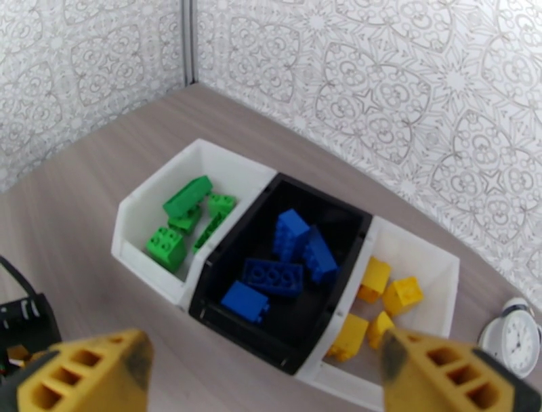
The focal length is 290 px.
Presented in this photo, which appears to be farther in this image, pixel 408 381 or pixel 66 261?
pixel 66 261

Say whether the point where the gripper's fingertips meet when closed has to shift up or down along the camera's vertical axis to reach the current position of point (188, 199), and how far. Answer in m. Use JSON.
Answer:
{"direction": "up", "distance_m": 0.060}

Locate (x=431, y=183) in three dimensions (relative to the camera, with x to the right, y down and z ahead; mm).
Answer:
(270, -43, 411)

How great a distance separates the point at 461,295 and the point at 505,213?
0.513 ft

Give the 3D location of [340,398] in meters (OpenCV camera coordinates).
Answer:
(0.074, 0.195, 0.234)

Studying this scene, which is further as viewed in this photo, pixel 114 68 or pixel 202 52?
pixel 202 52

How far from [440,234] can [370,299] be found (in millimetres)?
193

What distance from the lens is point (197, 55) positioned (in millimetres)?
638

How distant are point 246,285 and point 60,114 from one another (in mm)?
561

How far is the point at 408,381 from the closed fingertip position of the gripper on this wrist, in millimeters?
48

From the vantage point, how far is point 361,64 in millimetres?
386

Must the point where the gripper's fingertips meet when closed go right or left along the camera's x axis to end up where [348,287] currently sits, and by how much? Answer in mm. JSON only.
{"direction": "right", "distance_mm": 69}

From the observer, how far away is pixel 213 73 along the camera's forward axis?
2.098 feet

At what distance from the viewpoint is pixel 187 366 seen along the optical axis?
247 mm

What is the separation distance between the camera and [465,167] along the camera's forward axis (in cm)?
35.2

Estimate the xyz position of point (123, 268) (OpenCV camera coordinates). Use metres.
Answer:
(-0.181, 0.073, 0.314)

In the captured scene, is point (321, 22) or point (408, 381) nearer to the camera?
point (408, 381)

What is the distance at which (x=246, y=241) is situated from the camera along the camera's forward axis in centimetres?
29.5

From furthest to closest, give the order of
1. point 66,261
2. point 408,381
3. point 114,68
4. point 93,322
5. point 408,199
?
point 114,68 > point 408,199 > point 66,261 > point 93,322 > point 408,381

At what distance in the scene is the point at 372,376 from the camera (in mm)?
249

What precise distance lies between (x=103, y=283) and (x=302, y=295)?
24.2 centimetres

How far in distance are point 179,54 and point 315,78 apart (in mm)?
393

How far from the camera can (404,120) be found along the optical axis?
39.1 cm

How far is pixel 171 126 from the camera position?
0.515 metres

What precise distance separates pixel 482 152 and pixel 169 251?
1.454 feet

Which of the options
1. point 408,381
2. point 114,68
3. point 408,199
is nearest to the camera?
point 408,381

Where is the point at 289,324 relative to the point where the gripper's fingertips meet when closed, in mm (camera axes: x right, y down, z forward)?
(20, 74, 197)
